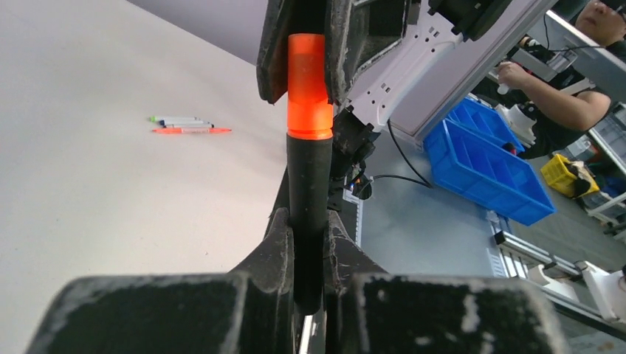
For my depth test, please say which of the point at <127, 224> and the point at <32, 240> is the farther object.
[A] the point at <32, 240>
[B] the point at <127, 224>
B

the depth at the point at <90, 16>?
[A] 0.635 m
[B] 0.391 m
A

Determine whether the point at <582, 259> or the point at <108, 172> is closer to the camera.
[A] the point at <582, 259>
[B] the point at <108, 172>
B

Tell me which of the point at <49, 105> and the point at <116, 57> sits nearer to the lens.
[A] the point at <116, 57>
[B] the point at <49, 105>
B

